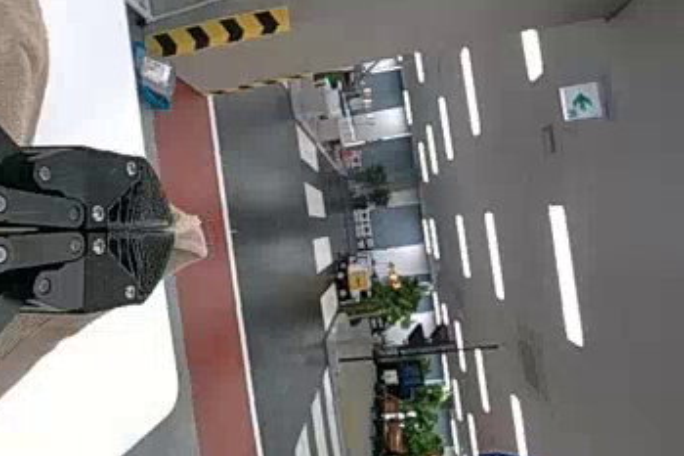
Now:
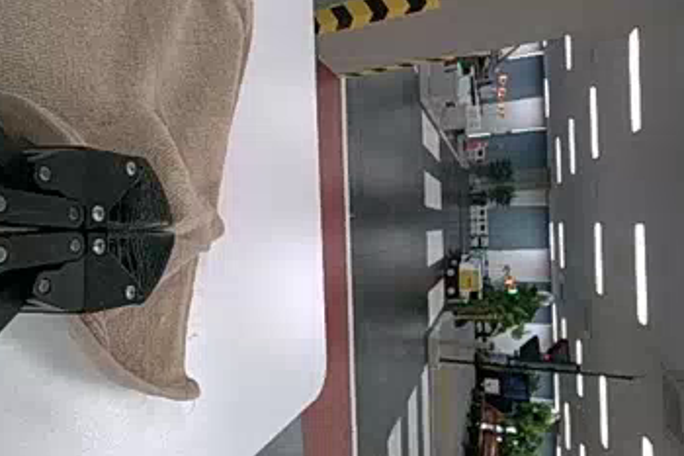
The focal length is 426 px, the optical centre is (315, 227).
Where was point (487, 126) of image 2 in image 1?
[360, 135]
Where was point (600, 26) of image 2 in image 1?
[431, 46]
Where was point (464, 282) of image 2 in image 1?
[354, 283]
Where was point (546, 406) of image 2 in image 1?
[438, 385]
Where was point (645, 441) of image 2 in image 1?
[514, 397]
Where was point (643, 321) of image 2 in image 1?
[500, 296]
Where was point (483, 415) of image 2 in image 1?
[386, 406]
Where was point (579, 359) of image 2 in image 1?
[459, 337]
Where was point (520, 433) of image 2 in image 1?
[419, 415]
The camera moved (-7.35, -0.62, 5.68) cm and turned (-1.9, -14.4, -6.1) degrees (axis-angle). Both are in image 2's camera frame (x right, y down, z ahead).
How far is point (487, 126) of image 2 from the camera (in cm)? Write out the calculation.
Match in image 1: (360, 135)
Lens distortion: small
With the camera's turn undone = (360, 135) rotated by (1.9, 14.4, 6.1) degrees = (486, 125)
Disparity in x = 486 − 487 = -1 px, too small to triangulate
Depth ≈ 1281.5 cm
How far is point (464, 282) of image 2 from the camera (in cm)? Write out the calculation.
Match in image 1: (354, 283)
Lens distortion: small
With the camera's turn undone = (354, 283) rotated by (1.9, 14.4, 6.1) degrees = (460, 281)
Disparity in x = 460 − 464 = -4 px, too small to triangulate
Depth ≈ 834.7 cm
